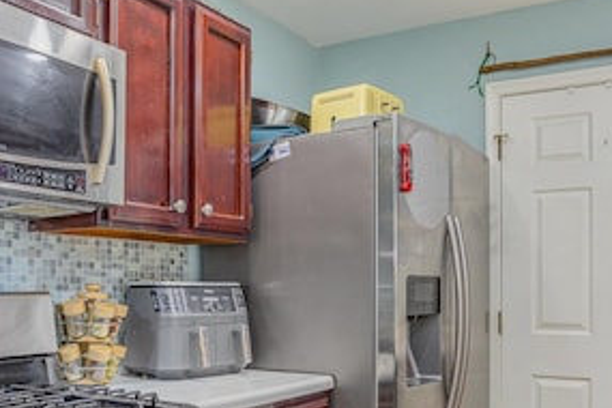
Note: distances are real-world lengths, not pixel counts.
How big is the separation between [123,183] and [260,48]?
1.45m

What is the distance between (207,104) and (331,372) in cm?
97

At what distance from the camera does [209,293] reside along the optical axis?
2410 mm

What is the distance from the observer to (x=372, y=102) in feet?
9.34

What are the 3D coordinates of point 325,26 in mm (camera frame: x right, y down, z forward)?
(93, -805, 3467)

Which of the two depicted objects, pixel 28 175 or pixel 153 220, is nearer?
pixel 28 175

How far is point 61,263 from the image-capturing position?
2.29 m

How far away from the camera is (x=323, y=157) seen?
2.47 metres

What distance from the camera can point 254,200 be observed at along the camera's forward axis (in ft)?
8.62

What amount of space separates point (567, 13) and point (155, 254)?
1.97m

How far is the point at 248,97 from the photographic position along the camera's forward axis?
8.59 ft

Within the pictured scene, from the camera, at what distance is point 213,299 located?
240cm

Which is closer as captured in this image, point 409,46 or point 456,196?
point 456,196

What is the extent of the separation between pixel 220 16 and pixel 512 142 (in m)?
1.38

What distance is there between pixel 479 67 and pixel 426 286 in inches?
48.1

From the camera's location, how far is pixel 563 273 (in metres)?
2.98

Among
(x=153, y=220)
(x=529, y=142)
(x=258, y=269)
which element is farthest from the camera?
(x=529, y=142)

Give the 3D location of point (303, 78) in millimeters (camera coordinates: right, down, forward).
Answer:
(-7, -596, 3606)

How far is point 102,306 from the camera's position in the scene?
2166 millimetres

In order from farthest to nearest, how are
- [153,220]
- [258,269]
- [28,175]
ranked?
[258,269], [153,220], [28,175]

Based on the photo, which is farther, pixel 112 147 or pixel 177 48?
pixel 177 48

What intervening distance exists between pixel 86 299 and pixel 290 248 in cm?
71

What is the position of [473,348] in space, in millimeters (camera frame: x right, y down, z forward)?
(668, 580, 2808)
